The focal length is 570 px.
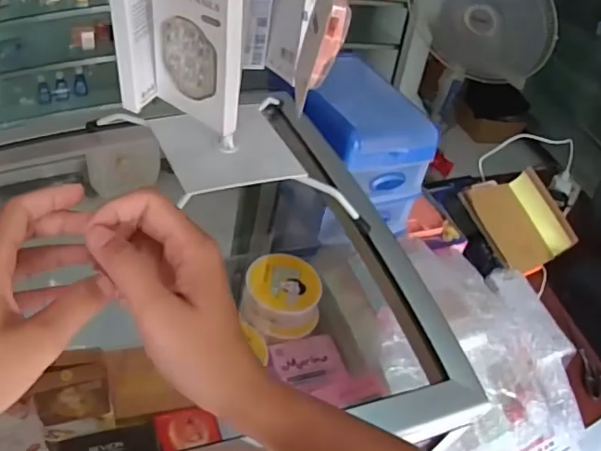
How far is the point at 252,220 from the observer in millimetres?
717

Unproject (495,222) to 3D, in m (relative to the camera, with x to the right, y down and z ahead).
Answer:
(0.309, -0.018, 0.863)

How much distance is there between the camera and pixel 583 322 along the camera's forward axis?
0.827m

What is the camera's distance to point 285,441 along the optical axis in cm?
26.7

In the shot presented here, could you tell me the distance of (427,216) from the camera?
0.806 m

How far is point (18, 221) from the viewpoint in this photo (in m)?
0.248

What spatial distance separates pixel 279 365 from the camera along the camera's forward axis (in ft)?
1.909

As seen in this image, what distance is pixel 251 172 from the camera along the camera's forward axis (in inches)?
18.40

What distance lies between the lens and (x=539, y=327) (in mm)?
726

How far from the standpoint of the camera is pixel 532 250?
0.874 m
